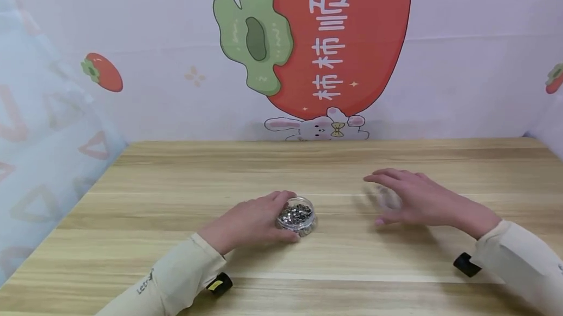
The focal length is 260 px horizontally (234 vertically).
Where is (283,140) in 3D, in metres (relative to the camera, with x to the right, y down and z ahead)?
(0.006, -0.049, 0.642)

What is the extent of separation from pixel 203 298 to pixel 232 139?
37.6cm

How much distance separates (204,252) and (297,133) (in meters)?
0.368

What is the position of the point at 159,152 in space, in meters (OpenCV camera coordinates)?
(-0.292, -0.015, 0.647)

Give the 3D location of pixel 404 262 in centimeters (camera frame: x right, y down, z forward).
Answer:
(19.1, 17.9, 38.4)

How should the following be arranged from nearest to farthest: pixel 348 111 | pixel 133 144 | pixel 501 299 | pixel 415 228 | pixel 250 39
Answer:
pixel 501 299, pixel 415 228, pixel 250 39, pixel 348 111, pixel 133 144

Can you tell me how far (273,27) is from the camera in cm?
43.5

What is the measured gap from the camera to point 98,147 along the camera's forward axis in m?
0.645

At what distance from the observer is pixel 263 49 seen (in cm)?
46.6

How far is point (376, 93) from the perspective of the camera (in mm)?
504

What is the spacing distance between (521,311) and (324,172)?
372 mm

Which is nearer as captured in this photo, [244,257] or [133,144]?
[244,257]

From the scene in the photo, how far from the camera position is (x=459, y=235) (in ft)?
1.304

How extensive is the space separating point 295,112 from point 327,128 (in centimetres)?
8.9

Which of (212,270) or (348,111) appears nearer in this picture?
(212,270)

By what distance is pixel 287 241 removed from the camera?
1.366ft

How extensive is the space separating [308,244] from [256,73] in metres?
0.367

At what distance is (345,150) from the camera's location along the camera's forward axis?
0.592 meters

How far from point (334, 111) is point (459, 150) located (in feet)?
0.987

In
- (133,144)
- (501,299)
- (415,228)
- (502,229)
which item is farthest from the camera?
(133,144)

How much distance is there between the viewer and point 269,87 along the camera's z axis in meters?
0.520

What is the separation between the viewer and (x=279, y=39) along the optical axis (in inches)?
17.59

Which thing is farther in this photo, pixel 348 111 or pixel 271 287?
pixel 348 111
